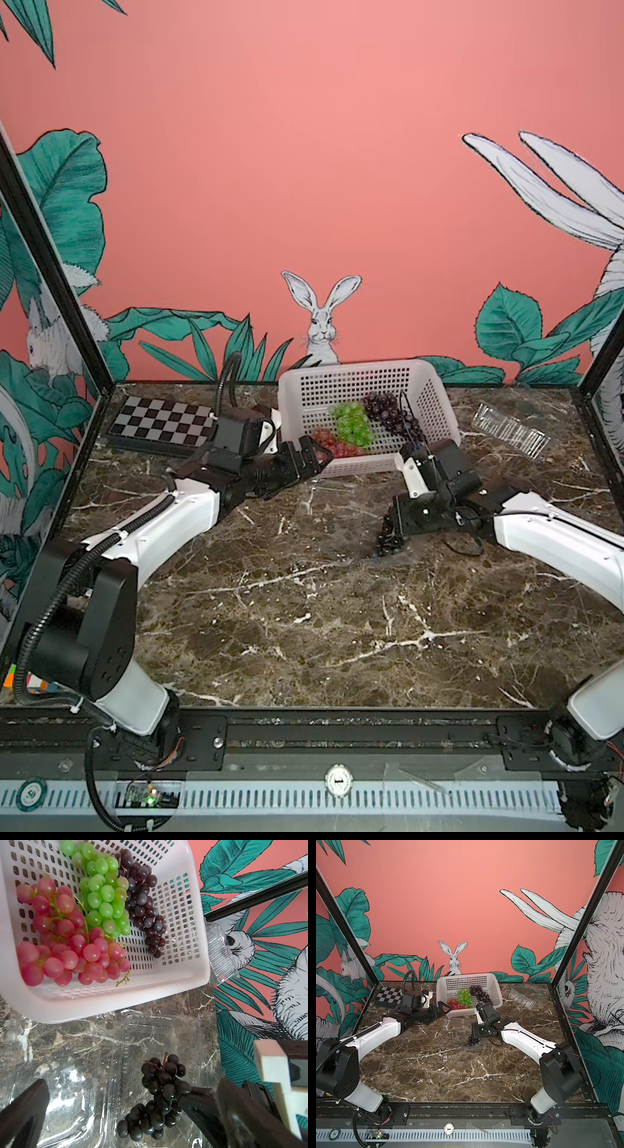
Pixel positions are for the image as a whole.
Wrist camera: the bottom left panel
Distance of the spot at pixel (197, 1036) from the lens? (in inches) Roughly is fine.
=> About 21 inches.
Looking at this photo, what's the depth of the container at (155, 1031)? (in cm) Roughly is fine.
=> About 37 centimetres from the camera.
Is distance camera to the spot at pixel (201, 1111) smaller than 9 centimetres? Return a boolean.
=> false
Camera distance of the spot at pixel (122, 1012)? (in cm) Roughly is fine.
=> 30 centimetres, roughly.
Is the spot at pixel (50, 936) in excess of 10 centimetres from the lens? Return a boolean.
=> true
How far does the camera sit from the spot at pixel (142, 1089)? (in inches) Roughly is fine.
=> The spot at pixel (142, 1089) sits about 13 inches away.
